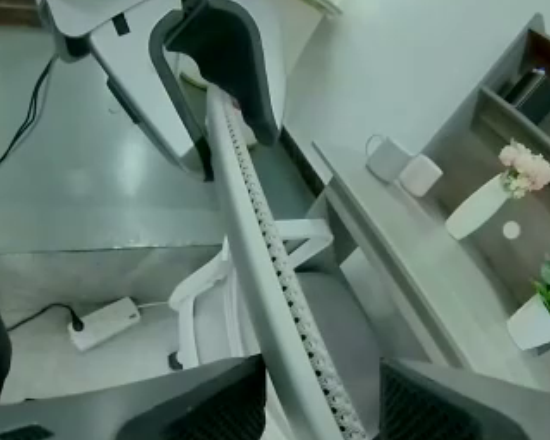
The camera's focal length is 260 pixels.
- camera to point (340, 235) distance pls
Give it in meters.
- 0.833 m.
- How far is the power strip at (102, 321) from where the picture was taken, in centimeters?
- 74.7 cm.
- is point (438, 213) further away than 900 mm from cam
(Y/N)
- N.
